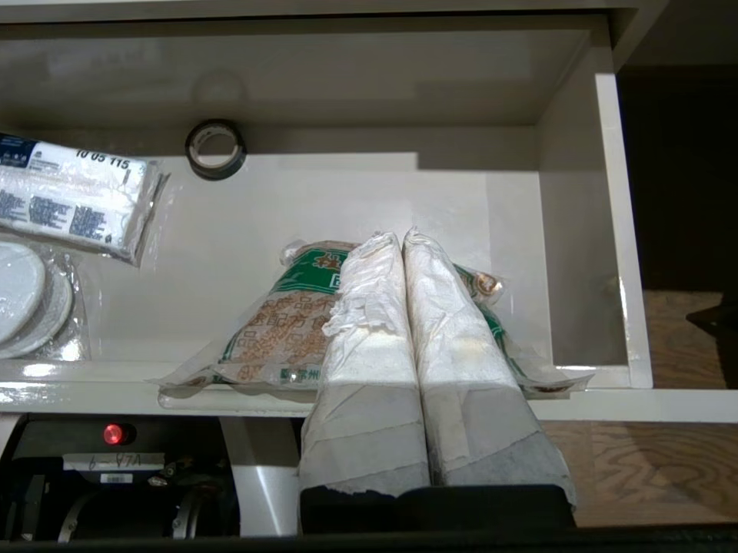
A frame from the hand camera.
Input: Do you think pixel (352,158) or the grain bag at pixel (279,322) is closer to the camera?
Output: The grain bag at pixel (279,322).
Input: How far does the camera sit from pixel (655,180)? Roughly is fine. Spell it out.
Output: Ninety-four centimetres.
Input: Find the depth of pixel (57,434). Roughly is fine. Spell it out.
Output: Sixty-one centimetres.
